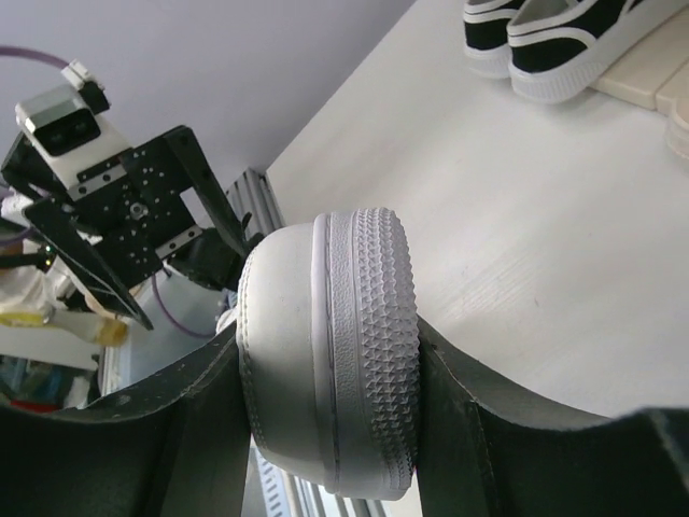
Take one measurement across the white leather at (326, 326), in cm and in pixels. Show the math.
Physical size ≈ 7.6 cm
Edges: (322, 215), (332, 491)
Size in the image = √((332 − 322)² + (491 − 215)²) = 276 px
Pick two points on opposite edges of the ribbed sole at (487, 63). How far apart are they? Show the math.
Physical size ≈ 2.9 cm
Edges: (487, 51), (488, 78)
Size in the image = √((488 − 487)² + (78 − 51)²) = 27 px
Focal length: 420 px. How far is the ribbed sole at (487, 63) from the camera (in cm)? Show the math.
Distance from the camera = focal length × physical size / size in the image = 420 × 2.9 / 27 = 45.1 cm
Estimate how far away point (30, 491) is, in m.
0.037
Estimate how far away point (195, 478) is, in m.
0.070
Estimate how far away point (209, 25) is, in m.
0.700
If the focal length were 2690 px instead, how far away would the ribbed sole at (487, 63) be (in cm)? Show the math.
Distance from the camera = focal length × physical size / size in the image = 2690 × 2.9 / 27 = 288.9 cm
